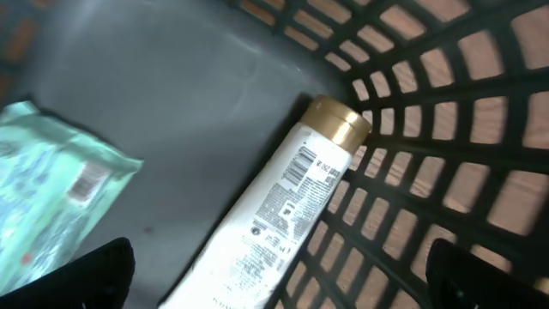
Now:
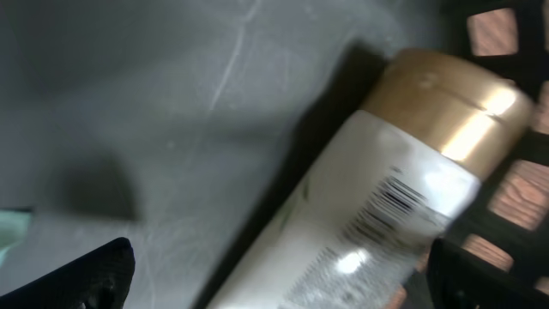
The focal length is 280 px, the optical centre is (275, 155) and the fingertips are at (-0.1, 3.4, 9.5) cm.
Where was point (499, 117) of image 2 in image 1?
[352, 124]
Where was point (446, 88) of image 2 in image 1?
[329, 111]
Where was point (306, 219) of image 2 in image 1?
[268, 170]
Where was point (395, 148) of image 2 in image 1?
[305, 133]
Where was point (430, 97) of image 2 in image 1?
[322, 114]
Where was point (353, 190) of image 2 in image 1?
[289, 154]
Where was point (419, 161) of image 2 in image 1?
[317, 141]
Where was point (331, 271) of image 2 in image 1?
[278, 196]
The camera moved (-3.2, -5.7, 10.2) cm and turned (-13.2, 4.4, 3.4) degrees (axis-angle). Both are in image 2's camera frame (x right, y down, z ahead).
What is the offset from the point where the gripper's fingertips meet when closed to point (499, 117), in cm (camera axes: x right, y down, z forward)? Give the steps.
Match in image 1: (352, 124)
Lens distortion: small
Corrected for the turn = (352, 124) rotated by (13.2, -4.4, -3.4) degrees = (329, 53)
Disparity in x = 329 − 499 = -170 px
Pixels from centre = 329 − 275 = 54 px
Depth = (focal length × move right − pixels from centre × move ahead) / disparity = (280 × (-3.2) − 54 × 10.2) / (-170) = (-896 − 550.8) / (-170) = -1446.8 / (-170) = 8.5 cm
Right of the camera = (x − centre x) × depth / focal length = (499 − 275) × 8.5 / 280 = 6.8 cm
Down from the camera = (y − centre y) × depth / focal length = (117 − 155) × 8.5 / 280 = -1.2 cm
From the fingertips = (right, down, depth) − fingertips = (6.8, -1.2, 8.5) − (-0.1, 3.4, 9.5) = (6.9, -4.6, -1.0) cm
Between the fingers? no
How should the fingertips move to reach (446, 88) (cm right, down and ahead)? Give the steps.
Match in image 1: (329, 111)
Lens distortion: small
Corrected for the turn = (329, 111) rotated by (13.2, -4.4, -3.4) degrees = (305, 39)
Disparity in x = 305 − 446 = -141 px
Pixels from centre = 305 − 275 = 30 px
Depth = (focal length × move right − pixels from centre × move ahead) / disparity = (280 × (-3.2) − 30 × 10.2) / (-141) = (-896 − 306) / (-141) = -1202 / (-141) = 8.5 cm
Right of the camera = (x − centre x) × depth / focal length = (446 − 275) × 8.5 / 280 = 5.2 cm
Down from the camera = (y − centre y) × depth / focal length = (88 − 155) × 8.5 / 280 = -2.0 cm
From the fingertips = (right, down, depth) − fingertips = (5.2, -2.0, 8.5) − (-0.1, 3.4, 9.5) = (5.3, -5.4, -1.0) cm
Between the fingers? no
